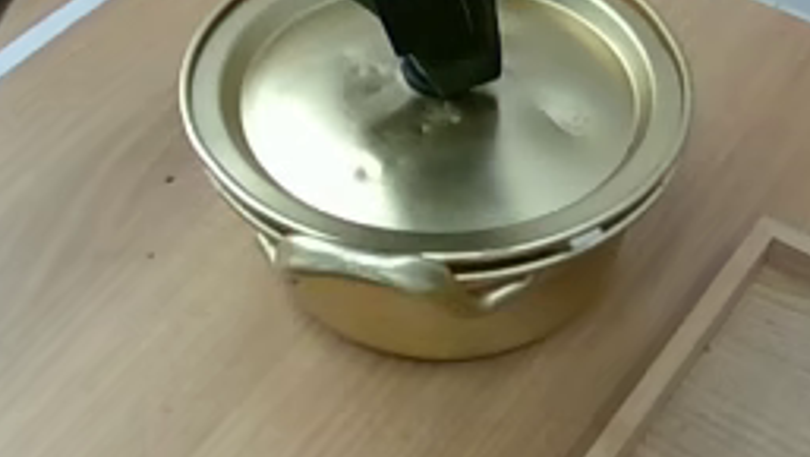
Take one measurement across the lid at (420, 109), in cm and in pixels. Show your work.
Physical span ≈ 16.6 cm
Edge pixels: (189, 133), (687, 82)
Span in the image = √((687 - 189)² + (133 - 82)²) = 501 px
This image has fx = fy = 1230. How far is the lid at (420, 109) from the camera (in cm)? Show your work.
Depth = focal length × physical span / span in the image = 1230 × 16.6 / 501 = 40.8 cm
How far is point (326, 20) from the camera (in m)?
0.429
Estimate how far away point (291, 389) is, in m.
0.422
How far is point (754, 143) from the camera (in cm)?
50.8
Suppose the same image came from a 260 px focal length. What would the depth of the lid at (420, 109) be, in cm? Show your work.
Depth = focal length × physical span / span in the image = 260 × 16.6 / 501 = 8.6 cm
